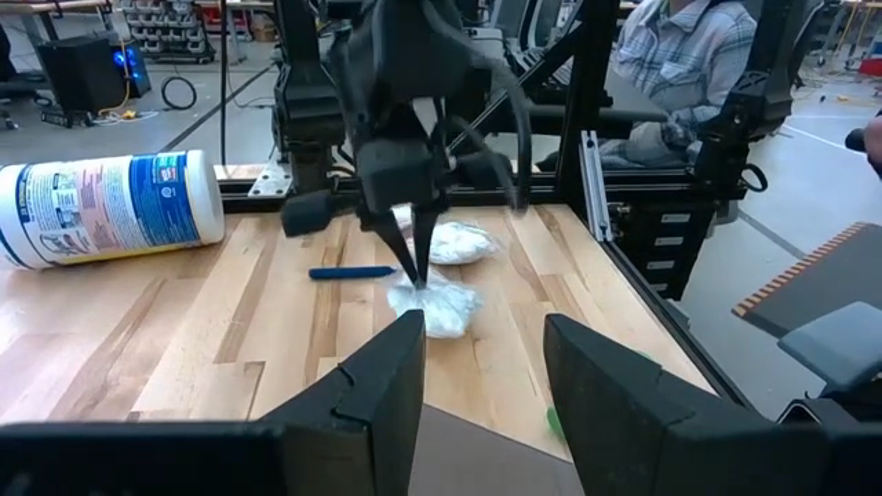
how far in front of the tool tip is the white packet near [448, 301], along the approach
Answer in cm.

~26.5 centimetres

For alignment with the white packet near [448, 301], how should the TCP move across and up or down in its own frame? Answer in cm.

0.8 centimetres to the left and 12.3 centimetres down

